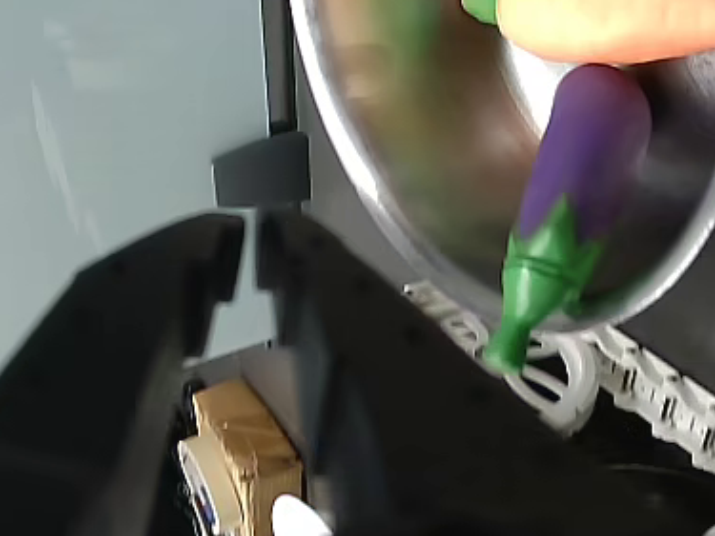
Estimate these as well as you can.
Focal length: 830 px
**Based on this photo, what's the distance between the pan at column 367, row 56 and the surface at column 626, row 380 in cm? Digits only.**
18.0

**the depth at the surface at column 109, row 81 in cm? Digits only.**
52.7

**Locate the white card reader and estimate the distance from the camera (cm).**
white card reader not visible

